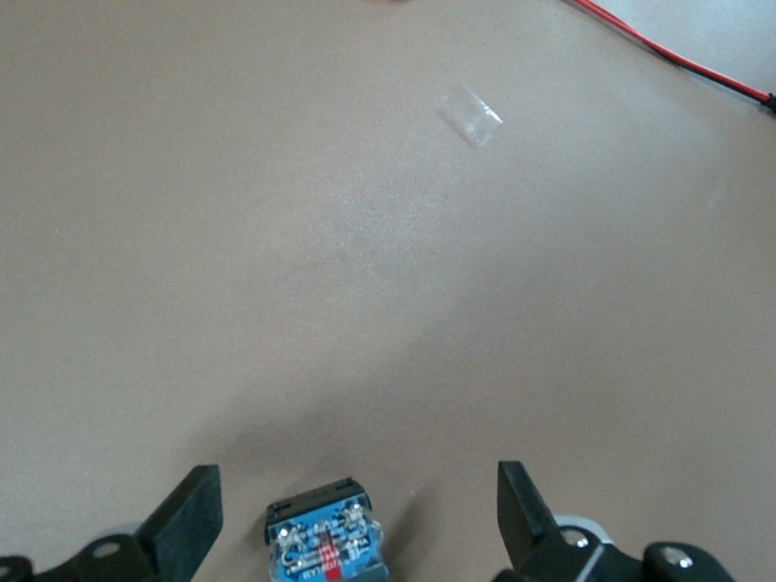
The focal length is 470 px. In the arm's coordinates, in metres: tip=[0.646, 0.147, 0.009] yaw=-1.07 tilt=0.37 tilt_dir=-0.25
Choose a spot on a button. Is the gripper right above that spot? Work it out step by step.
Button: pixel (325, 546)
Going straight down, the gripper lands at: (352, 464)
Gap right in the image: about -0.013 m
Gap up in the image: about -0.020 m
Image right, in the arm's axes = (cos(yaw), sin(yaw)) = (cos(-1.07), sin(-1.07)) = (0.480, -0.877)
Image up, in the arm's axes = (-sin(yaw), cos(yaw)) = (0.877, 0.480)
Move = gap right * image right + gap up * image up = -0.013 * (0.480, -0.877) + (-0.020) * (0.877, 0.480) = (-0.024, 0.002) m
Target = tip + move = (0.646, 0.147) + (-0.024, 0.002) = (0.622, 0.149) m
Distance to move = sqrt((-0.024)^2 + 0.002^2) = 0.024 m
Lined up (within 0.02 m)? 0.024 >= 0.02, so no
